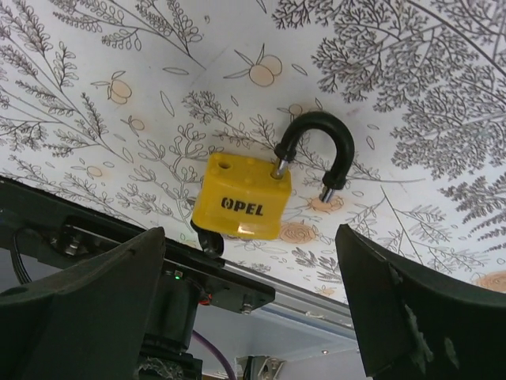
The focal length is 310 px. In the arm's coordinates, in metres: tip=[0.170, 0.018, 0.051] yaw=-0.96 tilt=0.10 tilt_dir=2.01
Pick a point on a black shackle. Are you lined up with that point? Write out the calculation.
Black shackle: at (320, 120)
Going straight down, the gripper lands at: (253, 211)
Offset right in the picture ≈ 0.028 m
Offset up in the picture ≈ 0.042 m
Picture right, in the arm's axes = (cos(yaw), sin(yaw)) = (cos(-0.96), sin(-0.96)) = (0.574, -0.819)
Picture up, in the arm's axes = (-sin(yaw), cos(yaw)) = (0.819, 0.574)
Move = offset right × picture right + offset up × picture up = 0.028 × (0.574, -0.819) + 0.042 × (0.819, 0.574) = (0.050, 0.001) m
New position = tip + move = (0.170, 0.018) + (0.050, 0.001) = (0.220, 0.019) m
Length of the move = √(0.050² + 0.001²) = 0.050 m
Lined up (within 0.02 m)? 0.050 ≥ 0.02, so no
